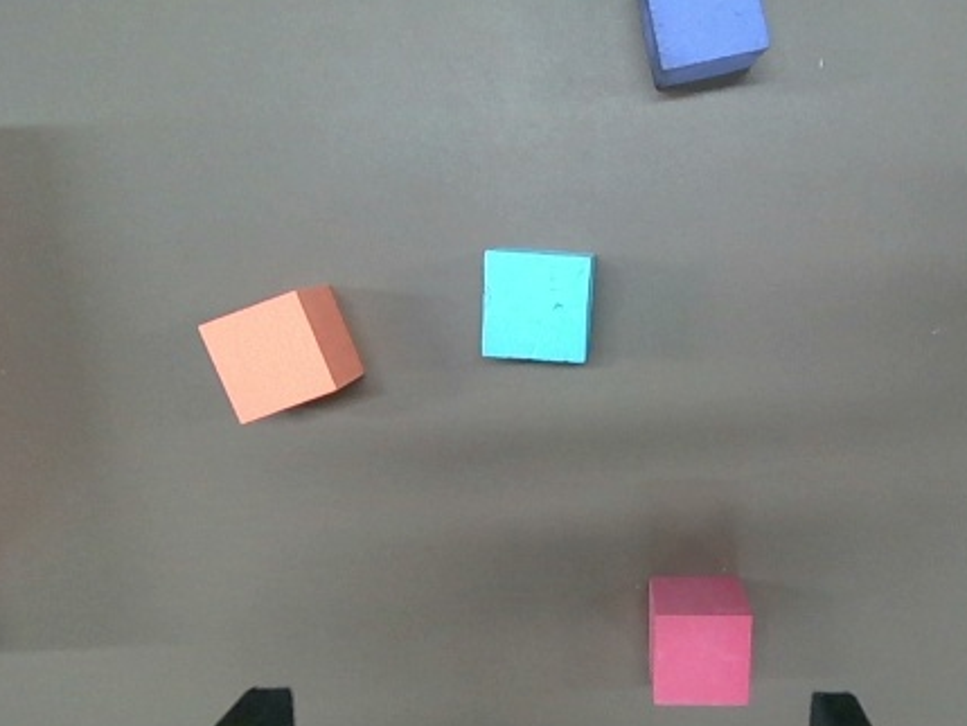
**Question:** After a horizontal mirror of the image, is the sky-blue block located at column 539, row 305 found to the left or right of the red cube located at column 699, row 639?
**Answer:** right

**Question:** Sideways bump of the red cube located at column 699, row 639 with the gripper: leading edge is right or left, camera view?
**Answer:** right

